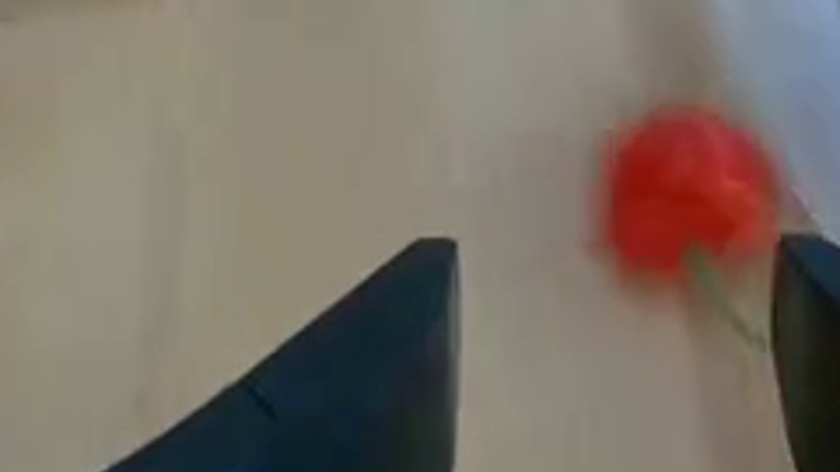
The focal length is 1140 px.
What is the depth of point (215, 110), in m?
0.188
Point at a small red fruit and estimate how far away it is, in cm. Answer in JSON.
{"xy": [687, 190], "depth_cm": 16.1}
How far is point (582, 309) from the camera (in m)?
0.168
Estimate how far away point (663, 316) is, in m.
0.167
